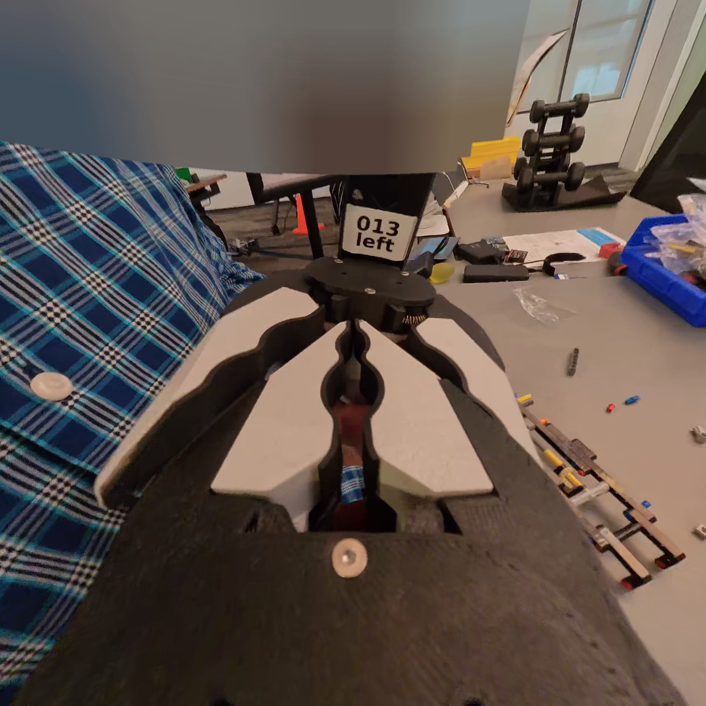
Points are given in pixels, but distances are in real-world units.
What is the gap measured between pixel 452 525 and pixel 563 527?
2.1cm

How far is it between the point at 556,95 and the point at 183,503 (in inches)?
222.24

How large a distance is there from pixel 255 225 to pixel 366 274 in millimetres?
4477

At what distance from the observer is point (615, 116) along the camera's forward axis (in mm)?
3815

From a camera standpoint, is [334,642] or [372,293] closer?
[334,642]

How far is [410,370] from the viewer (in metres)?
0.099

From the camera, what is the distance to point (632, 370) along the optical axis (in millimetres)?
389

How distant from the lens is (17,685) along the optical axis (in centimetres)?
9.4

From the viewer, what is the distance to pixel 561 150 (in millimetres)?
947

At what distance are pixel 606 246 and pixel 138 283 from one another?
0.893 metres

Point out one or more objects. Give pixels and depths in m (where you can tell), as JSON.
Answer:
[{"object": "blue bin", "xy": [665, 294], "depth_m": 0.473}, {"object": "short black beam", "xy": [571, 361], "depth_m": 0.407}, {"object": "crumpled clear plastic bag", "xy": [538, 305]}, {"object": "grey tabletop", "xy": [641, 355], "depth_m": 0.409}, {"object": "blue plaid shirt", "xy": [95, 305], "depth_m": 0.126}, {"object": "blue pin", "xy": [631, 400], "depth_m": 0.348}]

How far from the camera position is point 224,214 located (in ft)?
15.601

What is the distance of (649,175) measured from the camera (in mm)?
1123

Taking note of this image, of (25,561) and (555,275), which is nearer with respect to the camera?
(25,561)

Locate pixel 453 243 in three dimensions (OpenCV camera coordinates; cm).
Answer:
(28.3, -30.9, 83.3)

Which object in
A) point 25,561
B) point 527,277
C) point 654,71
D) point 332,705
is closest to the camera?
point 332,705

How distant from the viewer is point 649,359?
40.0 cm

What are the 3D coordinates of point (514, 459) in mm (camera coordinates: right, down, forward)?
(39, 25, 71)
